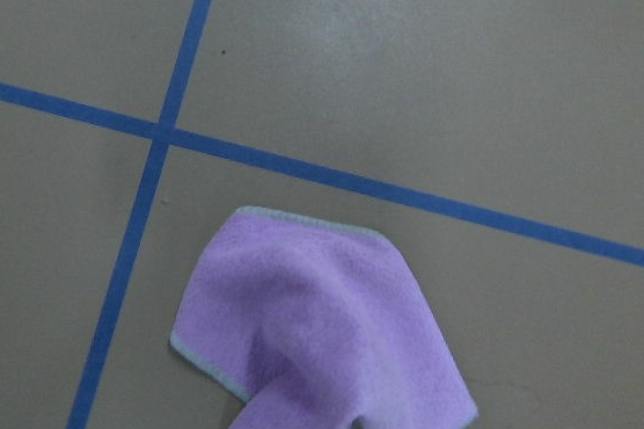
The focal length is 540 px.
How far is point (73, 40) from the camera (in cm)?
31.6
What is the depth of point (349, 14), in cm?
32.8
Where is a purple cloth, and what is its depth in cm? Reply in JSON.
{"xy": [305, 313], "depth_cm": 24.4}
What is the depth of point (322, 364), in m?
0.22
